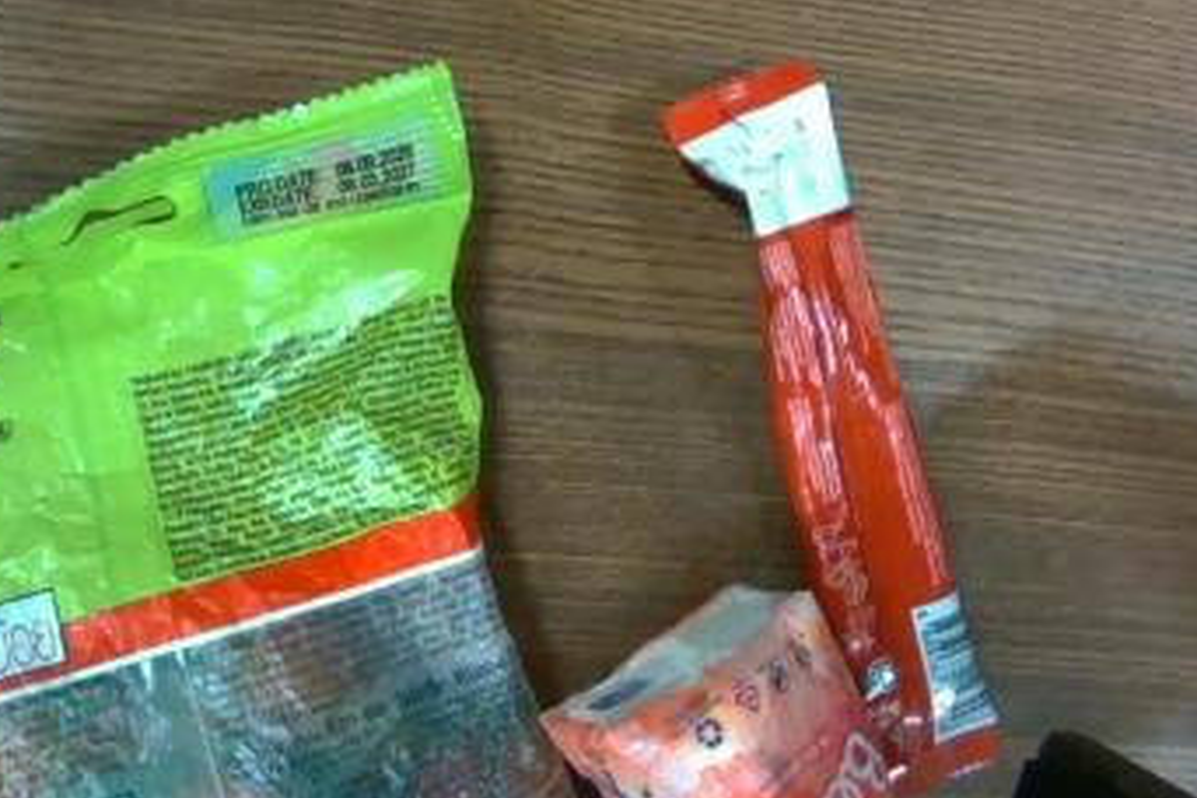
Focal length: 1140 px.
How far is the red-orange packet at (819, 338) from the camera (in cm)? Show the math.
Physical size: about 15.2 cm
Endpoints: (736, 78), (958, 771)
Apparent size = sqrt((958 - 736)^2 + (771 - 78)^2) = 728 px
Distance from the camera = focal length * physical size / apparent size = 1140 * 15.2 / 728 = 23.8 cm
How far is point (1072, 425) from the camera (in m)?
0.25
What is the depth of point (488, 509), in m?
0.23
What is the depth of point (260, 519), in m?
0.19
